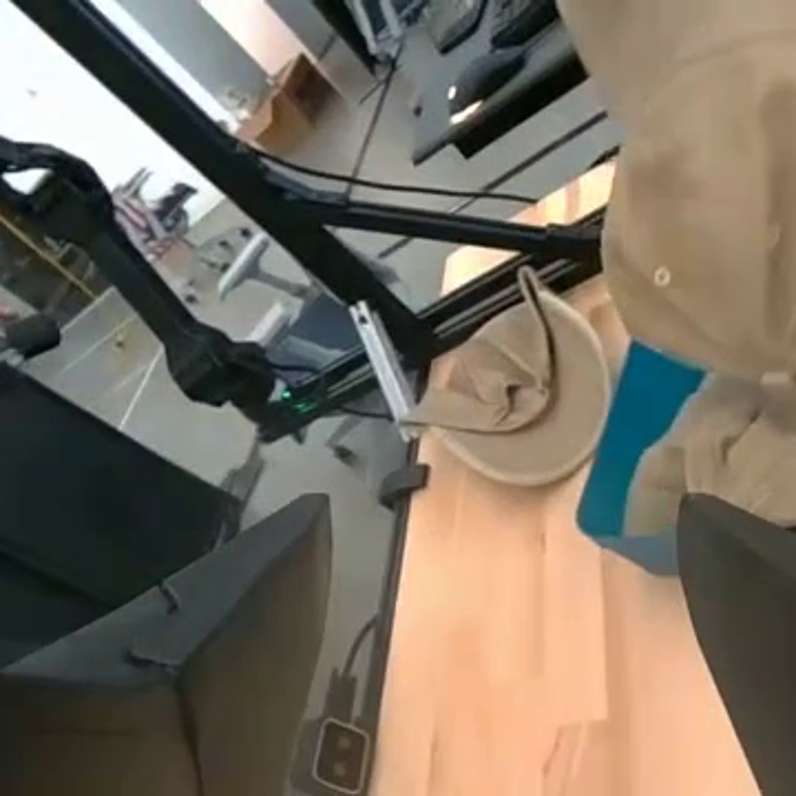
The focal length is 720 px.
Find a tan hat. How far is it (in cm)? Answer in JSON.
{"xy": [516, 410], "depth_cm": 63.1}
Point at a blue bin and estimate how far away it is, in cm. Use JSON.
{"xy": [657, 385], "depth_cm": 51.3}
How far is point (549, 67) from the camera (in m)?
0.916
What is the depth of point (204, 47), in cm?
508.0
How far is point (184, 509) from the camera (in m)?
2.603
